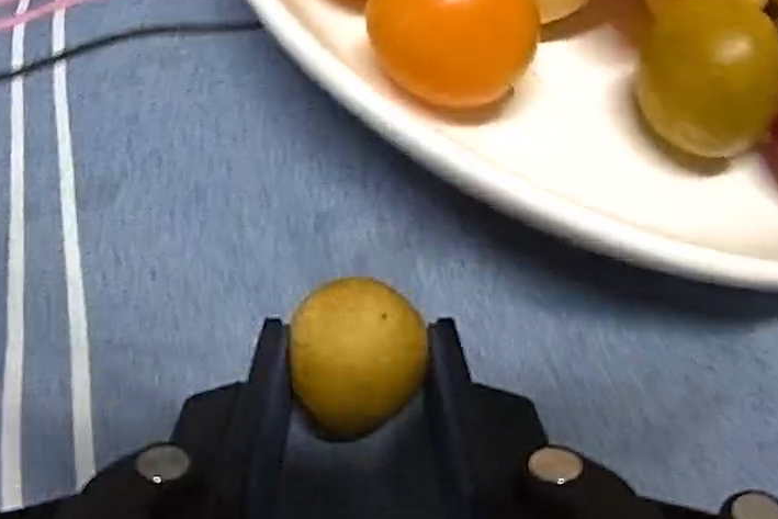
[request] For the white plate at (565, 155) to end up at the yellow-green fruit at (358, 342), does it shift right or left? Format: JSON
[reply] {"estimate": "left"}
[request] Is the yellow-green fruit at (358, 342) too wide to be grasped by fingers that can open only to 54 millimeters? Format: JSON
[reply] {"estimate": false}
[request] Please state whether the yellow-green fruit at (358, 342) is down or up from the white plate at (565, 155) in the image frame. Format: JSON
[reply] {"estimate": "down"}
